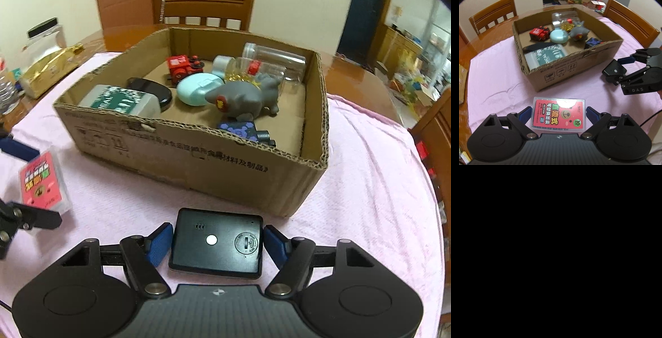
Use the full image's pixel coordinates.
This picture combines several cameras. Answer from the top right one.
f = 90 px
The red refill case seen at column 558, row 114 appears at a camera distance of 140mm.
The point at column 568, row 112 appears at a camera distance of 141mm.
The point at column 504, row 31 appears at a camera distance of 325mm.
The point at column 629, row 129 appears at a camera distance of 54mm.
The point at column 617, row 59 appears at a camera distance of 253mm.
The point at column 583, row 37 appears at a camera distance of 224mm.
